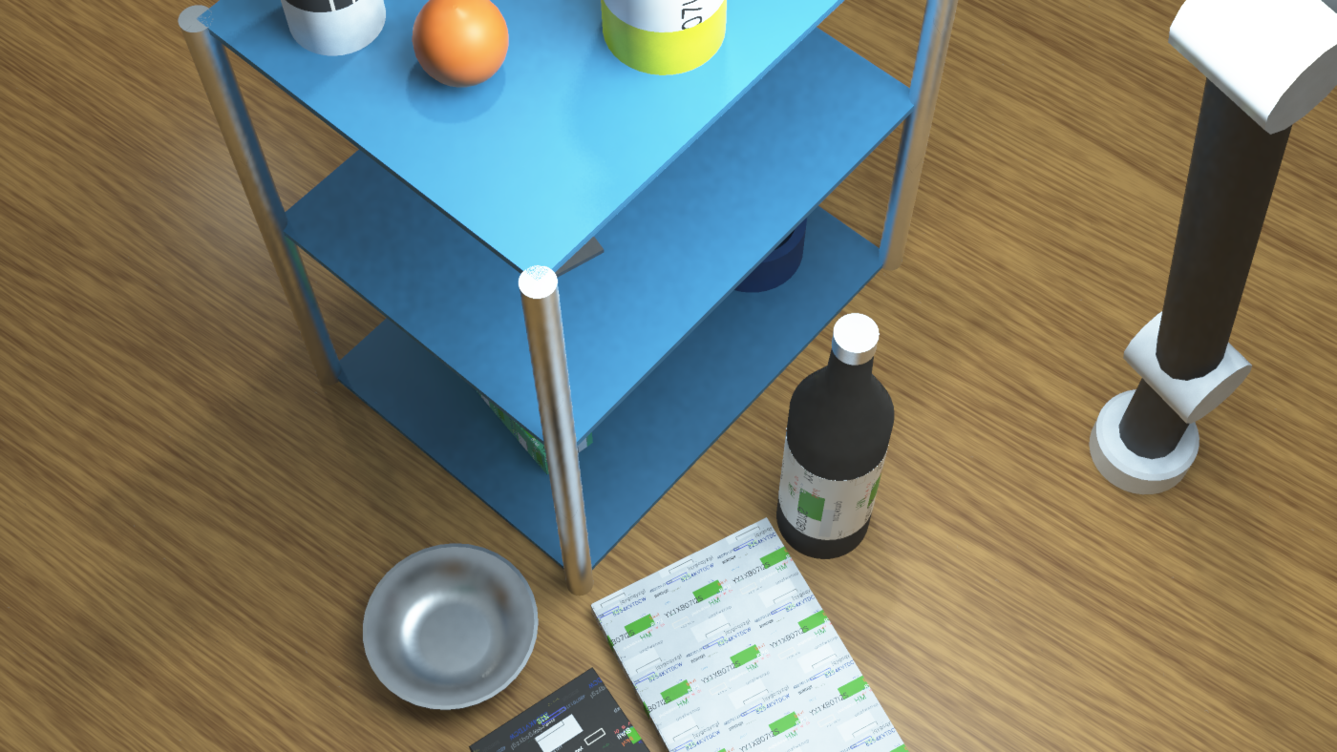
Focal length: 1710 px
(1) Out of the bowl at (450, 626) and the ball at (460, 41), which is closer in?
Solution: the ball
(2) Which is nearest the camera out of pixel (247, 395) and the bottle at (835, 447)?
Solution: the bottle at (835, 447)
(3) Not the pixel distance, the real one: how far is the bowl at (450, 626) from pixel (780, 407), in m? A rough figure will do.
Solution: approx. 0.3 m
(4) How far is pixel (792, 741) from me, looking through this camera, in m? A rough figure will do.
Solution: approx. 1.3 m
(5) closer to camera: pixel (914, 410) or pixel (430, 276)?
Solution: pixel (430, 276)
